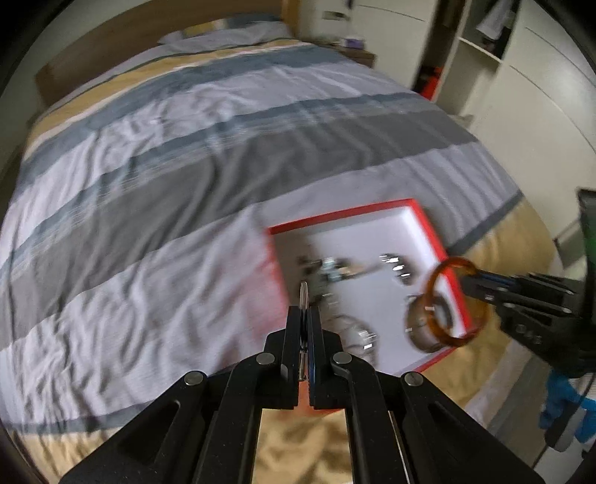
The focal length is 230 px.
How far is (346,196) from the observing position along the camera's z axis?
1.051ft

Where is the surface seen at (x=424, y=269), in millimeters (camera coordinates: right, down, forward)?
(167, 22, 283)

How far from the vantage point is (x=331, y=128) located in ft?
1.328

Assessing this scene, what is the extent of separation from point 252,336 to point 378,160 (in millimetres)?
340

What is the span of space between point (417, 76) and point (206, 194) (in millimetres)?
1599

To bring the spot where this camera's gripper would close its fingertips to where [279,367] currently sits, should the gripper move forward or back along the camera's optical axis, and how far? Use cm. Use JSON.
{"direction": "back", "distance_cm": 5.4}

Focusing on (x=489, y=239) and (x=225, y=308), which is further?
(x=489, y=239)

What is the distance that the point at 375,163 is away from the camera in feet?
1.183

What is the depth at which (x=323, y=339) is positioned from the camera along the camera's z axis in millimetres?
92

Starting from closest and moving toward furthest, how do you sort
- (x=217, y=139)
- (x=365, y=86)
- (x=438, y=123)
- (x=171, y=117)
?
1. (x=217, y=139)
2. (x=171, y=117)
3. (x=438, y=123)
4. (x=365, y=86)

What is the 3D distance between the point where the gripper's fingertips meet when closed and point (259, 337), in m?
0.126

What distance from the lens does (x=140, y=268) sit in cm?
25.0

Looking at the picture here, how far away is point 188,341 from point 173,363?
0.110 ft

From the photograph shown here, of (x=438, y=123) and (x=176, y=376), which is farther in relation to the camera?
(x=438, y=123)

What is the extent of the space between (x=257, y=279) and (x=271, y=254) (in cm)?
4.3

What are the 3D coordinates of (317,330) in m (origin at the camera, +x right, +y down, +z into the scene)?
(0.006, 0.033, 0.095)

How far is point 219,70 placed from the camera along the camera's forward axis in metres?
0.604

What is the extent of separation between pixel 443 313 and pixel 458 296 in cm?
3.3

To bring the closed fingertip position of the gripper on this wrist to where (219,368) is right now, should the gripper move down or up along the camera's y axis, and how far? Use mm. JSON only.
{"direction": "down", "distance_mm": 86}

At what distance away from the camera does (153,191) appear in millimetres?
313

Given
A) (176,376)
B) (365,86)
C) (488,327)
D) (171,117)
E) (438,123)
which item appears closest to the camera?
(176,376)

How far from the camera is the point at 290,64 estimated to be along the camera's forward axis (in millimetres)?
626

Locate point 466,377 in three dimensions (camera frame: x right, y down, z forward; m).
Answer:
(0.217, 0.164, 0.213)

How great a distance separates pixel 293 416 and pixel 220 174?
34.5cm

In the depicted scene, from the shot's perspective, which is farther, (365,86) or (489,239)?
(365,86)

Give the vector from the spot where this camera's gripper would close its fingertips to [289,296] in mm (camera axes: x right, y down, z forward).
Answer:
(-14, 14, 124)

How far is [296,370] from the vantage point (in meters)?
0.075
